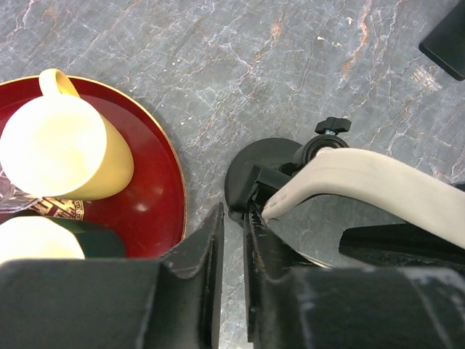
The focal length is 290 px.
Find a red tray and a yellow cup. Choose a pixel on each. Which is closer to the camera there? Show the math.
Red tray: at (146, 214), depth ~ 30.8 cm
Yellow cup: at (62, 150), depth ~ 21.6 cm
Depths: 21.6 < 30.8
Closer: yellow cup
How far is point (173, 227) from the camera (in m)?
0.304
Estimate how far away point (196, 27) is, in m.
0.355
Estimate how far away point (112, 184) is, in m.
0.257
